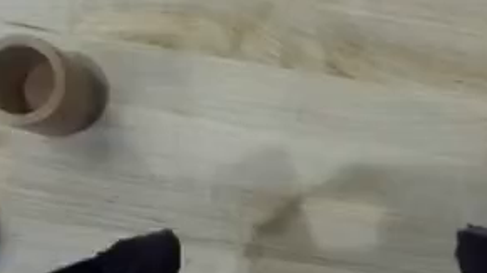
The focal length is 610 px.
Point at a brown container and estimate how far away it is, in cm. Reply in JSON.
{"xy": [35, 84], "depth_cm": 42.2}
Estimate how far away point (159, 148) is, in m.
0.438
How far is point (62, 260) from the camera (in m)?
0.436
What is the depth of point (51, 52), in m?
0.381
